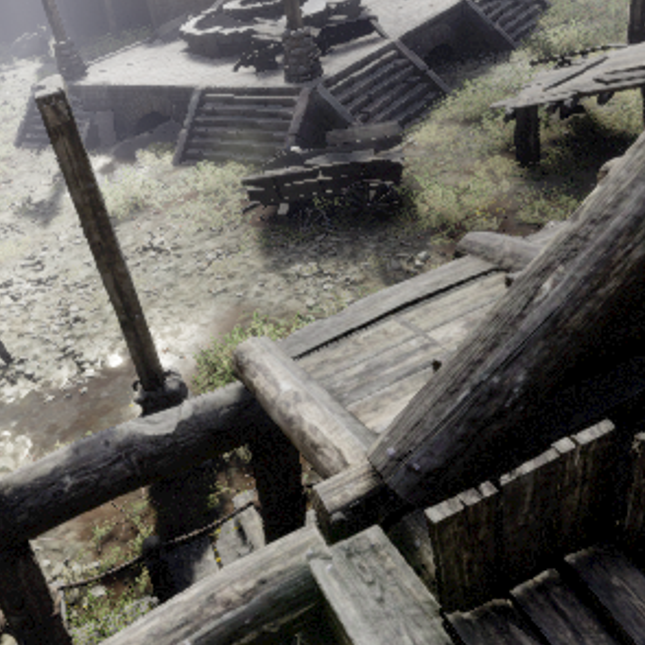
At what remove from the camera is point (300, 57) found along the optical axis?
16684 mm

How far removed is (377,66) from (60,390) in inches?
468

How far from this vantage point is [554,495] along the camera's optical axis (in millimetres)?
2756

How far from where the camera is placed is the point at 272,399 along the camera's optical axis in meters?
4.87

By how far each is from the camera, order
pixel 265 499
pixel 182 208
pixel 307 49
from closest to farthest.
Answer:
pixel 265 499 < pixel 182 208 < pixel 307 49

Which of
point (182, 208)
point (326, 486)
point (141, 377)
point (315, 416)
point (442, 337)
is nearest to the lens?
point (326, 486)

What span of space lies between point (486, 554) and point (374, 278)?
914cm

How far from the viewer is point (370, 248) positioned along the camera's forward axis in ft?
41.4

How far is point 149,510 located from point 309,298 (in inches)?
179

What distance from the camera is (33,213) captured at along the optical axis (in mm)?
17053

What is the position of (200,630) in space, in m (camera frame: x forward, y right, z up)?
(3.27, -0.57, -1.38)

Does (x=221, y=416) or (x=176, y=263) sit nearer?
(x=221, y=416)

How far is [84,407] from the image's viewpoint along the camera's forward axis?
33.4 ft

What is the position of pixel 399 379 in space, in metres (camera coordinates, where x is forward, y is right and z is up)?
(4.78, 0.49, -0.36)

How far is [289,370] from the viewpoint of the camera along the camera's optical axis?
499 cm

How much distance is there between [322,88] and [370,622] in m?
14.8

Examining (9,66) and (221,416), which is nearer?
(221,416)

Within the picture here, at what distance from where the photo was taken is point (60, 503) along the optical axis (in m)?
5.29

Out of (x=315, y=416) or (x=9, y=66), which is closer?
(x=315, y=416)

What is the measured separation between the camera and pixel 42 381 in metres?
10.9

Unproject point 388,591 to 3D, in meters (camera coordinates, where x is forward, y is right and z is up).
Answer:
(3.17, 0.27, -1.14)

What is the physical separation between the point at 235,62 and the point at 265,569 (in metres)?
19.2

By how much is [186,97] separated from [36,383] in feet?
35.1
